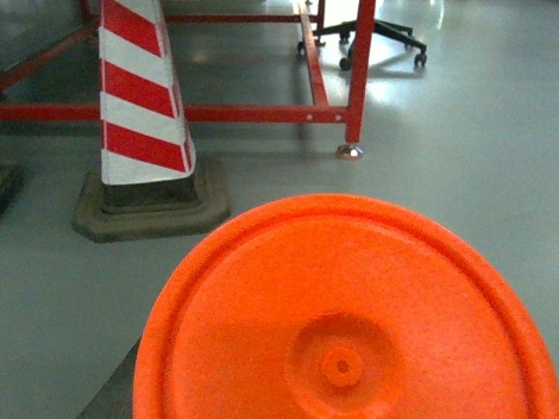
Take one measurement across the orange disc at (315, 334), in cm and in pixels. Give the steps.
Actual size ~ 5.4 cm
Edge pixels: (144, 334), (538, 334)
Apparent size = 538 - 144 = 394 px
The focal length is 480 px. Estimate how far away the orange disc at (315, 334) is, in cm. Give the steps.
Distance from the camera = focal length * actual size / apparent size = 480 * 5.4 / 394 = 6.6 cm
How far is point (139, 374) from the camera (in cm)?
6.7
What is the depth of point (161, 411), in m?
0.066
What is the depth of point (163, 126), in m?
1.079
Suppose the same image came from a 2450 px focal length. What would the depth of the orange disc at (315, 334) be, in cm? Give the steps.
Distance from the camera = focal length * actual size / apparent size = 2450 * 5.4 / 394 = 33.6 cm
